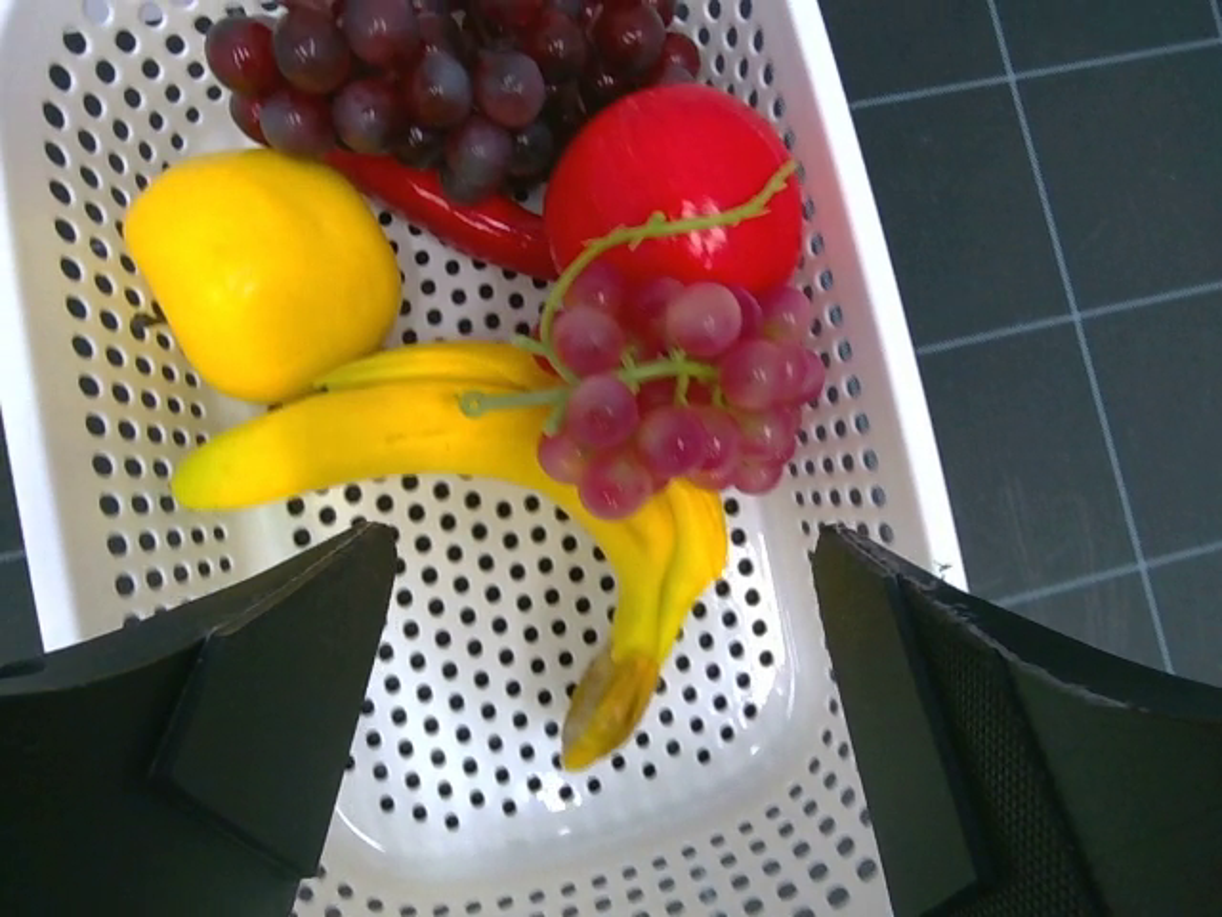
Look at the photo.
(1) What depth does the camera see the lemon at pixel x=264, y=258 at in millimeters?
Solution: 212mm
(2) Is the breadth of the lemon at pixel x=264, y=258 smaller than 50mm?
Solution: nope
